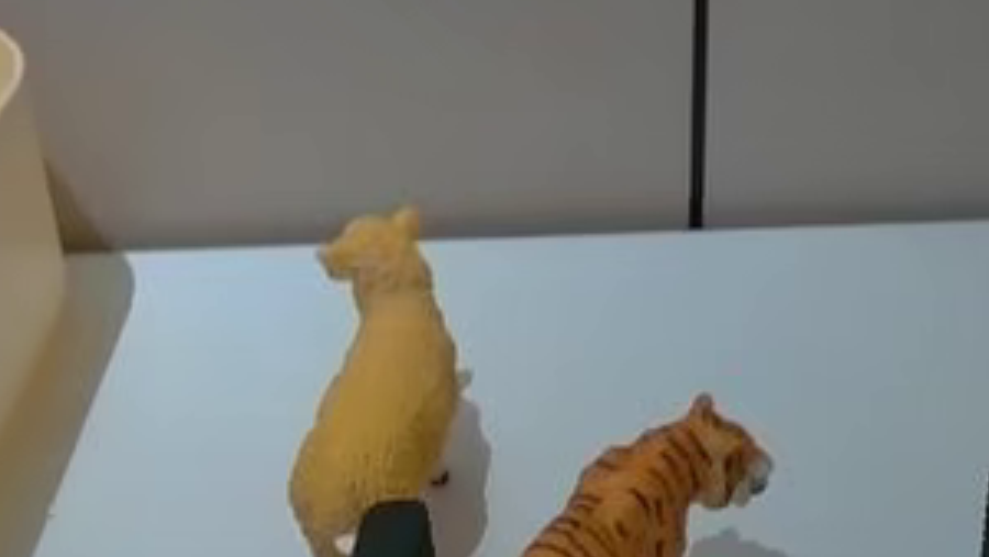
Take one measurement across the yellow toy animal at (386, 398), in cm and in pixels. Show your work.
Real span ~ 2.7 cm
Opposite edges: (329, 391), (456, 408)
Apparent span = sqrt((456 - 329)**2 + (408 - 391)**2) = 128 px
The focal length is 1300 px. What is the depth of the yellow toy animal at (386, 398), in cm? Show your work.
Depth = focal length * real span / apparent span = 1300 * 2.7 / 128 = 27.4 cm
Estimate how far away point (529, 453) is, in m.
0.337
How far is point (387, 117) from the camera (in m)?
0.396
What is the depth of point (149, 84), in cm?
38.2
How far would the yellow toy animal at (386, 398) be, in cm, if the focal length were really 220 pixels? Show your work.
Depth = focal length * real span / apparent span = 220 * 2.7 / 128 = 4.6 cm
